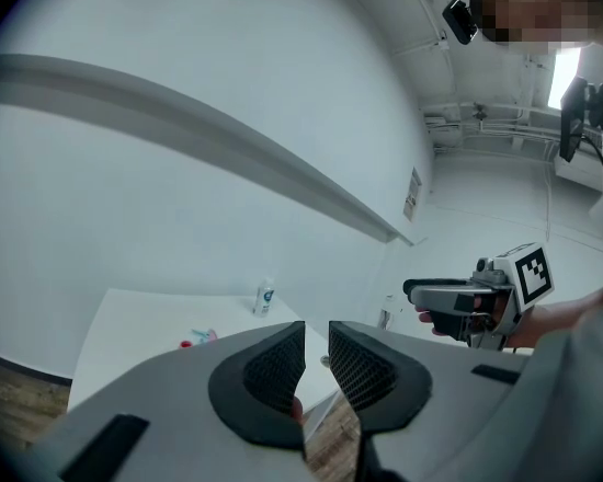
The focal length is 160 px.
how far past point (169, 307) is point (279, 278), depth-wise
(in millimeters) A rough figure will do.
463
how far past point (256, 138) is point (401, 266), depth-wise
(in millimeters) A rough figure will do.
1418
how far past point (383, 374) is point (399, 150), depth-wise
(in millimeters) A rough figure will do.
1209
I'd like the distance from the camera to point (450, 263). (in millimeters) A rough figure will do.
1721
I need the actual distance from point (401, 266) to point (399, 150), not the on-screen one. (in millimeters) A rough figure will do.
1529
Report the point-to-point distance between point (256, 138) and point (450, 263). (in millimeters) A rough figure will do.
2550
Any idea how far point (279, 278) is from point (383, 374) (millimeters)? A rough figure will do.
955
